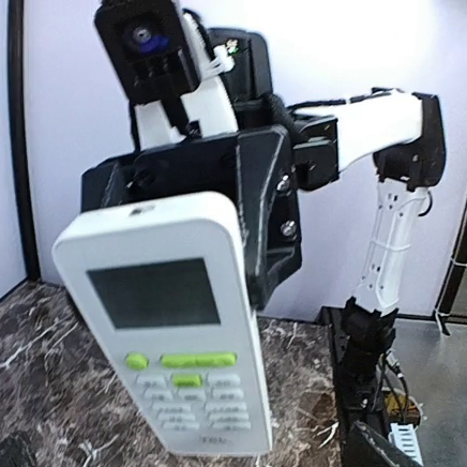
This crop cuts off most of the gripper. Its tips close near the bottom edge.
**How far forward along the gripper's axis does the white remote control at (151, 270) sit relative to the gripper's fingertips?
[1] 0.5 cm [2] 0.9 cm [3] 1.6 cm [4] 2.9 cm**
[4]

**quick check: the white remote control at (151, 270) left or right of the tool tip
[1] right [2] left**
[2]

